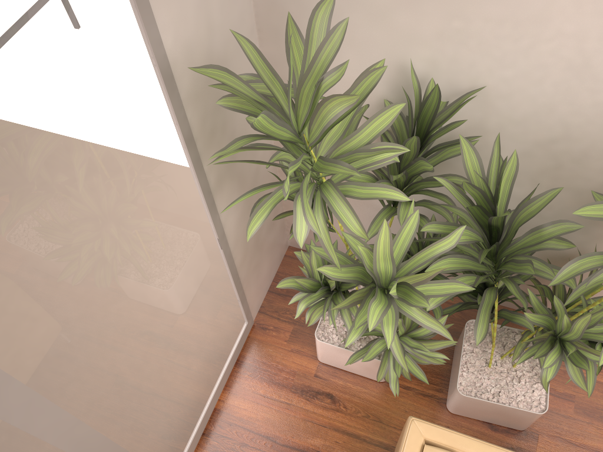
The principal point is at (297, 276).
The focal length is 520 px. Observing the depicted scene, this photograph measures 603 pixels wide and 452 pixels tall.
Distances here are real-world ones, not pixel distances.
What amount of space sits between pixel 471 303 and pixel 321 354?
875 millimetres

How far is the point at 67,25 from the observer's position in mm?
1181

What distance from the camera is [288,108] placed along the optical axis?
1391 mm

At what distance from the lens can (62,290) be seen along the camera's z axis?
1.42 meters

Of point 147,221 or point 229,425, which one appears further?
point 229,425

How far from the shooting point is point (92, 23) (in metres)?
1.25

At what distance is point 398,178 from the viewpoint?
202cm

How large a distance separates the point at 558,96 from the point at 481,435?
171 cm

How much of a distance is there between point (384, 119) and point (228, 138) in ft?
2.60

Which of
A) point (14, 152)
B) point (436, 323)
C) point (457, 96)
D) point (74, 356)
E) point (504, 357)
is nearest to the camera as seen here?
point (14, 152)

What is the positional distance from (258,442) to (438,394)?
101 centimetres

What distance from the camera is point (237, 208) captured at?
2.43 metres

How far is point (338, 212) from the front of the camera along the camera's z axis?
1605 mm

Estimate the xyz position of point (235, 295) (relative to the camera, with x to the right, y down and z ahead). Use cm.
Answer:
(-33, 10, 271)

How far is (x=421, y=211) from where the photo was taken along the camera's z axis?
2.65 m

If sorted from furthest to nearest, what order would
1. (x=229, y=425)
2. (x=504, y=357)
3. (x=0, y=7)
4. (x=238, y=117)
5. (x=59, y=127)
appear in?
(x=229, y=425) > (x=504, y=357) > (x=238, y=117) > (x=59, y=127) > (x=0, y=7)

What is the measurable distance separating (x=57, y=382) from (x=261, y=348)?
5.34 ft

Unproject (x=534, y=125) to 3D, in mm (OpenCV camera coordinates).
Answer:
(911, -581, 1994)

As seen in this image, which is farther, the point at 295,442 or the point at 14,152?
the point at 295,442

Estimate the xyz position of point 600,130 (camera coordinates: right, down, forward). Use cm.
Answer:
(111, -54, 191)

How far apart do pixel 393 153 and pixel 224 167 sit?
84 centimetres

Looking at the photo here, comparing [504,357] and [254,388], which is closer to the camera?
[504,357]

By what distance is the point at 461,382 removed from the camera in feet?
8.44
